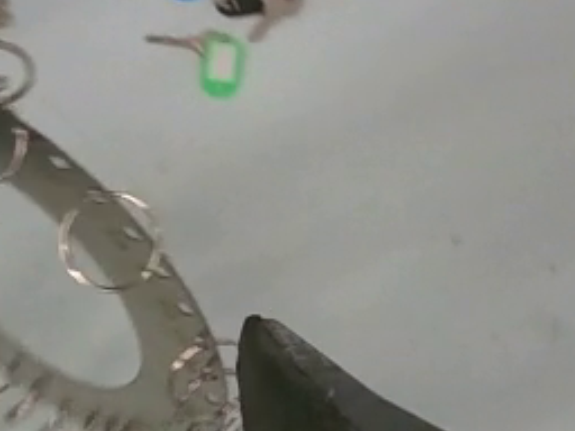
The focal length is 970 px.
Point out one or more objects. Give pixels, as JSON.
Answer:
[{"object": "keyring", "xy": [108, 241]}]

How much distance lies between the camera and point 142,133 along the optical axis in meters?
0.543

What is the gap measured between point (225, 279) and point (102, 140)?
0.116m

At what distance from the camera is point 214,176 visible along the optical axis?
20.82 inches

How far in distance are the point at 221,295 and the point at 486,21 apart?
269 millimetres

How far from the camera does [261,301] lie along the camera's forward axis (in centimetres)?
47.9

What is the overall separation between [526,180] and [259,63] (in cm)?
16.4

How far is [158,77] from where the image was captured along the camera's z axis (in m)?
0.576

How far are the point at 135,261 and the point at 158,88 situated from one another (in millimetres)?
370

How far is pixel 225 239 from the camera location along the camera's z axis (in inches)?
19.76

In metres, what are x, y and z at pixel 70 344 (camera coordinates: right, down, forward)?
(-0.103, 0.061, 0.447)

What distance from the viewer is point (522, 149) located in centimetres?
56.5

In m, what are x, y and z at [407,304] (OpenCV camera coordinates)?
(0.054, 0.043, 0.488)

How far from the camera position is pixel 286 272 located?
49.2 centimetres

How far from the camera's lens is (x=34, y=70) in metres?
0.566
